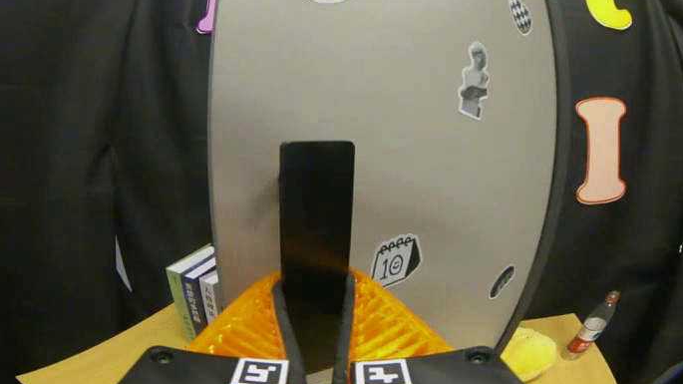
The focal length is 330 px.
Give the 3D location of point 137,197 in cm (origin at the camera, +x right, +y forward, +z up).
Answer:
(-50.3, 70.1, -3.6)

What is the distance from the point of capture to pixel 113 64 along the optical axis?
0.620 meters

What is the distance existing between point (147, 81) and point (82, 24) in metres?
0.276

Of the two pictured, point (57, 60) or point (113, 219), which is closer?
point (57, 60)

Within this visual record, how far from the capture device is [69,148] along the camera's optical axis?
58.2 centimetres

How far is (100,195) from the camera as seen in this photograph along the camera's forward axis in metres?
0.662

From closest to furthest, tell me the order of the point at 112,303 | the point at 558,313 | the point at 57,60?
the point at 558,313 → the point at 57,60 → the point at 112,303

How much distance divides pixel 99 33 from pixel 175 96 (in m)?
0.314

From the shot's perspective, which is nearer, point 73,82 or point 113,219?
point 73,82

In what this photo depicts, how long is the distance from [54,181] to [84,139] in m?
0.147

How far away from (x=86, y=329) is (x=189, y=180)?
1.994 ft

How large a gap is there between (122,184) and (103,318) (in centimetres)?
45.5

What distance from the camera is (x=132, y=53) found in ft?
2.086

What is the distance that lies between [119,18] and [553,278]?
1.091 metres

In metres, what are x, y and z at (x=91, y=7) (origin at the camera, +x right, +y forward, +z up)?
(-0.650, 0.517, 0.511)

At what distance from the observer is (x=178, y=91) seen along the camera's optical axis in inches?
26.07

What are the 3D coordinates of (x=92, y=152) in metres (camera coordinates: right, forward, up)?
(-0.612, 0.630, 0.085)

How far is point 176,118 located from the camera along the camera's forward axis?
67.6cm

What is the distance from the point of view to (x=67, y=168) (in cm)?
58.6

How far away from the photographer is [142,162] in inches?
27.08

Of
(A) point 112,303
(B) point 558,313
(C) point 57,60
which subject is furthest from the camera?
(A) point 112,303

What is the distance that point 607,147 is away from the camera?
253 millimetres
